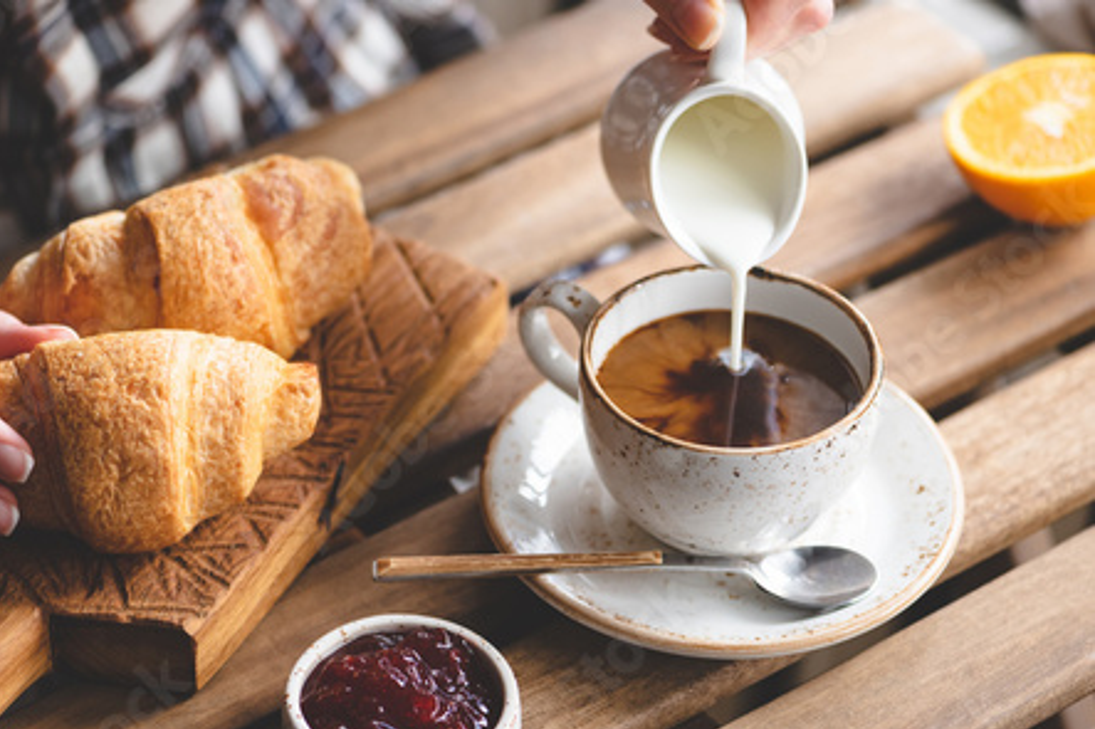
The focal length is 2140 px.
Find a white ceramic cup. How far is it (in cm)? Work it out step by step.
Location: (695, 470)
Opposite edges: (520, 315), (849, 488)
Apparent span = sqrt((849 - 520)^2 + (488 - 315)^2) = 372 px
True span: about 11.0 cm
Depth = focal length * true span / apparent span = 2140 * 11.0 / 372 = 63.3 cm
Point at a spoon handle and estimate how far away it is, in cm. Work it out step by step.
Location: (505, 564)
Opposite edges: (374, 569), (661, 559)
Apparent span = sqrt((661 - 374)^2 + (569 - 559)^2) = 287 px
True span: about 8.6 cm
Depth = focal length * true span / apparent span = 2140 * 8.6 / 287 = 64.1 cm
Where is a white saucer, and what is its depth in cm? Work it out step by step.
Location: (720, 606)
Opposite edges: (488, 522), (952, 547)
Apparent span = sqrt((952 - 488)^2 + (547 - 522)^2) = 465 px
True span: about 14.4 cm
Depth = focal length * true span / apparent span = 2140 * 14.4 / 465 = 66.3 cm
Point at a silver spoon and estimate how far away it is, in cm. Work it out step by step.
Location: (769, 569)
Opposite edges: (374, 564), (873, 574)
Apparent span = sqrt((873 - 374)^2 + (574 - 564)^2) = 499 px
True span: about 14.9 cm
Depth = focal length * true span / apparent span = 2140 * 14.9 / 499 = 63.9 cm
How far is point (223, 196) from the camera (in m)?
0.705
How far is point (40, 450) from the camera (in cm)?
64.4
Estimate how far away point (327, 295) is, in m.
0.731
